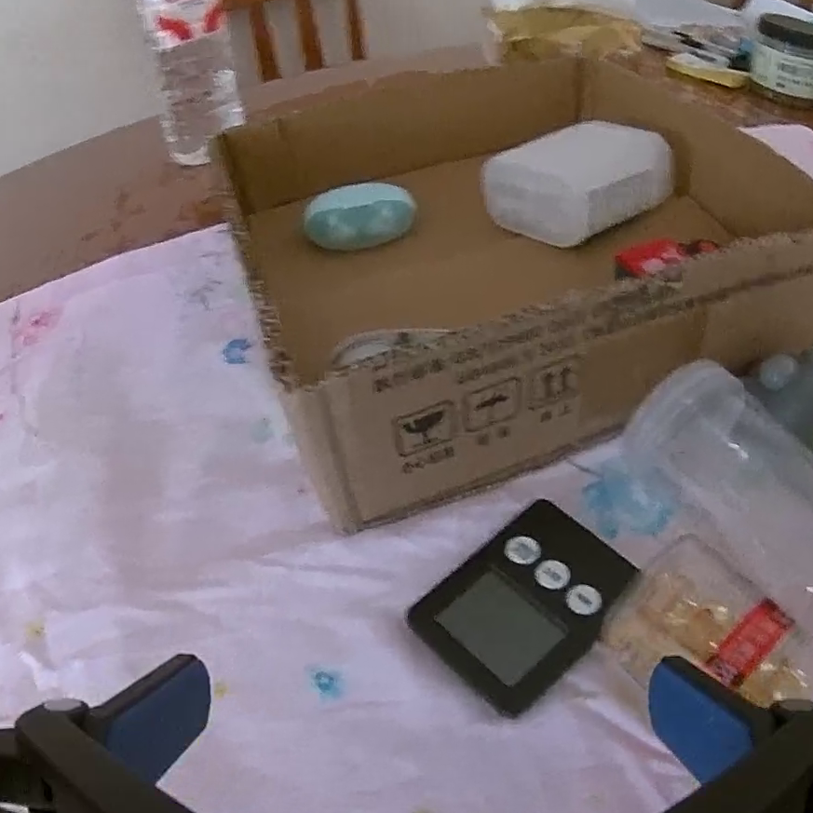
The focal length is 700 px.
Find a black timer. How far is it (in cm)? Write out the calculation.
Pixel: (522, 610)
Opposite edges: (476, 551), (581, 656)
Span in pixels = √((581 - 476)² + (656 - 551)²) = 148 px
True span ≈ 5.0 cm
Distance from the camera = focal length · true span / span in pixels = 700 · 5.0 / 148 = 23.6 cm
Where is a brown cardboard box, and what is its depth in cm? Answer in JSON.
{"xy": [554, 349], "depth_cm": 21.9}
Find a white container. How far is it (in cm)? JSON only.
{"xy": [589, 177], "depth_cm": 29.7}
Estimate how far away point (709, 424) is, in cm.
21.7
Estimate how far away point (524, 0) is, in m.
0.478
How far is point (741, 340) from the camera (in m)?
0.252
